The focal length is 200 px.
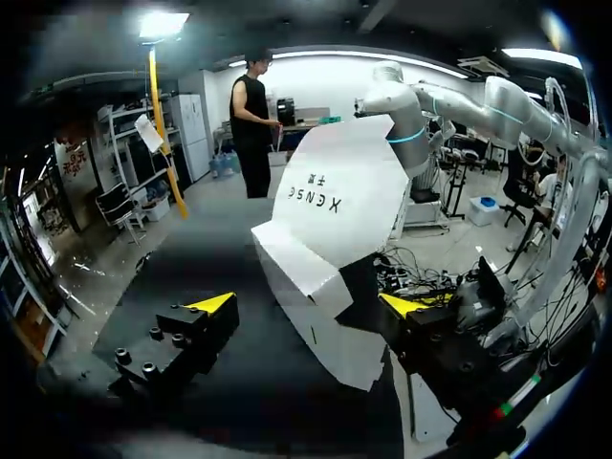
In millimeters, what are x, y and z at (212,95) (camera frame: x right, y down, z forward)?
(-2325, -3171, 3809)

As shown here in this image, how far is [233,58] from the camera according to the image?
129.53 inches

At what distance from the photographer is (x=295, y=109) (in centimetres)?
414.4

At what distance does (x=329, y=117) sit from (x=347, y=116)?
1.566 ft

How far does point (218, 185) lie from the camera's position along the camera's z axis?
3.405m

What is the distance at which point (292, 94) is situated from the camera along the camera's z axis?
13.170 ft

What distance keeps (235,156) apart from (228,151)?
844 mm

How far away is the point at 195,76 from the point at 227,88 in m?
0.921

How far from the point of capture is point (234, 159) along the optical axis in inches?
144.08

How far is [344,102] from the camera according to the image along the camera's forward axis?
405.7 centimetres

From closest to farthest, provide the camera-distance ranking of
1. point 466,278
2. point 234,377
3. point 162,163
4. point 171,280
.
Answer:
point 234,377, point 171,280, point 466,278, point 162,163

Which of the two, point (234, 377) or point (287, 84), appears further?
point (287, 84)

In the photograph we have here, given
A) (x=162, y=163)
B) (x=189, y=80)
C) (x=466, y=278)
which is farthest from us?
(x=189, y=80)

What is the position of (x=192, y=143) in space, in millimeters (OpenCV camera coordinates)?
(-2426, -1701, 3525)

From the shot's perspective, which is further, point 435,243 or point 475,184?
point 475,184

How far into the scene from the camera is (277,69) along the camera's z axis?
3.688 m

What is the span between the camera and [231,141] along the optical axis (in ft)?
13.893

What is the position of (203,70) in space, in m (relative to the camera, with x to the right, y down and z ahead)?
(-2.446, -3.613, 3.216)

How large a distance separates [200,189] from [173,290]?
346.8 cm

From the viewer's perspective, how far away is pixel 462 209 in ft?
6.855

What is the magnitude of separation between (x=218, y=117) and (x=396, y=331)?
5447 millimetres

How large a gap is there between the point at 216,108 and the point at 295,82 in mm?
2022
